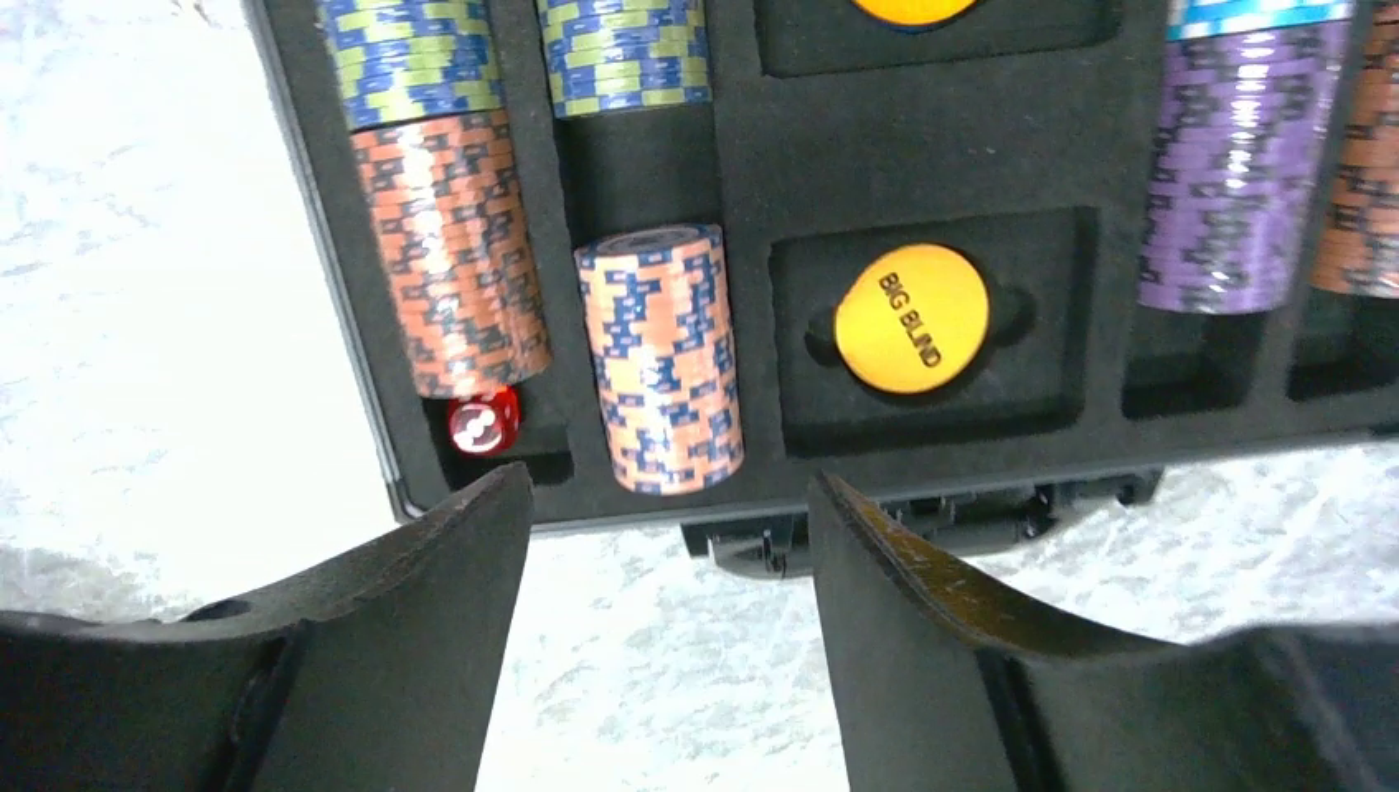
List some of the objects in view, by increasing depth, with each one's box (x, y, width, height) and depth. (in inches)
1. blue yellow chip stack: [318, 0, 185, 130], 6.2 in
2. blue yellow chip stack: [536, 0, 175, 119], 6.2 in
3. orange poker chip stack: [351, 111, 200, 288], 6.7 in
4. purple poker chip stack: [1138, 21, 212, 294], 6.7 in
5. orange poker chip stack: [576, 224, 168, 271], 7.2 in
6. red dice: [449, 388, 72, 69], 8.5 in
7. yellow big blind button: [835, 244, 155, 150], 8.7 in

